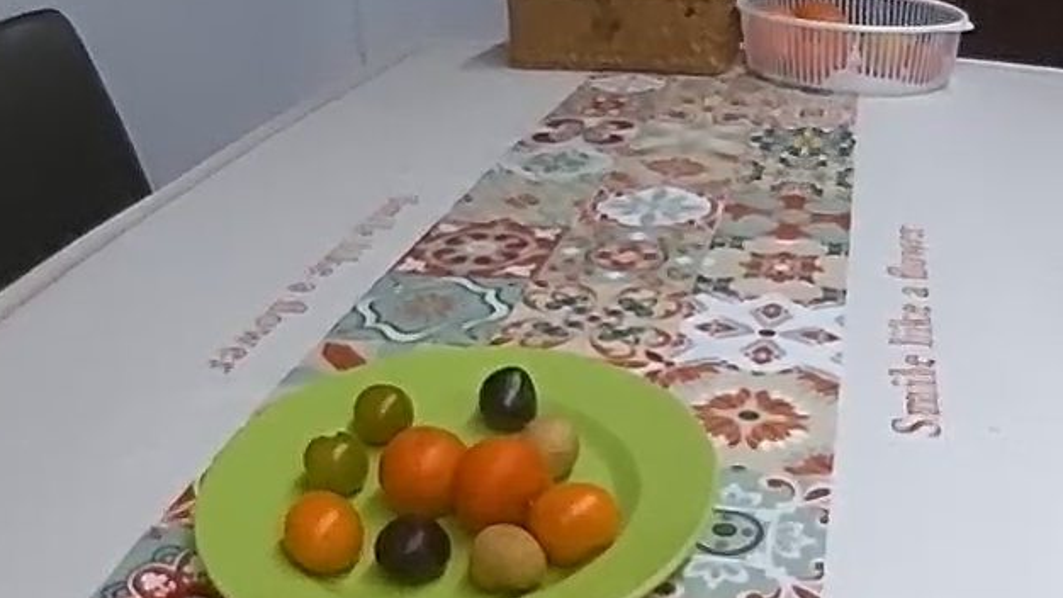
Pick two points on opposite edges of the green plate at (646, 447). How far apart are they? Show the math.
Physical size ≈ 21.5 cm
Edges: (195, 513), (711, 497)
Apparent size = sqrt((711 - 195)^2 + (513 - 497)^2) = 516 px
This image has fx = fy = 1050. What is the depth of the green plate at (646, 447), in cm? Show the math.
Distance from the camera = focal length * physical size / apparent size = 1050 * 21.5 / 516 = 43.8 cm
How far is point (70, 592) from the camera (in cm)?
39.5
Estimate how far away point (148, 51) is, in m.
1.450
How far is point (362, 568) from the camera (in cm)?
40.3
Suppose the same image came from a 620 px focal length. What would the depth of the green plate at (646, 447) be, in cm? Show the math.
Distance from the camera = focal length * physical size / apparent size = 620 * 21.5 / 516 = 25.8 cm
